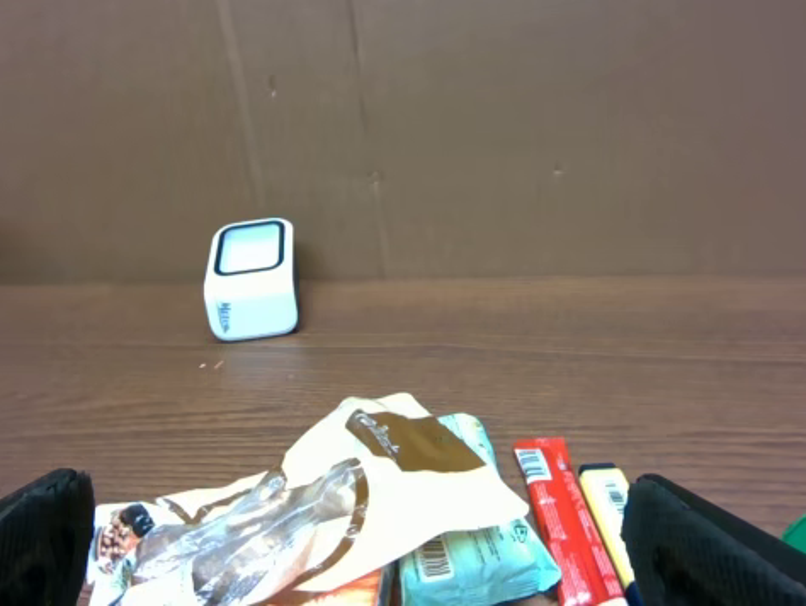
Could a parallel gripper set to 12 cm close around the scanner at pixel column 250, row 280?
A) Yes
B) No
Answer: A
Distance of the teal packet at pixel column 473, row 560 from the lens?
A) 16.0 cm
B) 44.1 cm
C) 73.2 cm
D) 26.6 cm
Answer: D
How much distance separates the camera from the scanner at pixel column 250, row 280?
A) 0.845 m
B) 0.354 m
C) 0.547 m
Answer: C
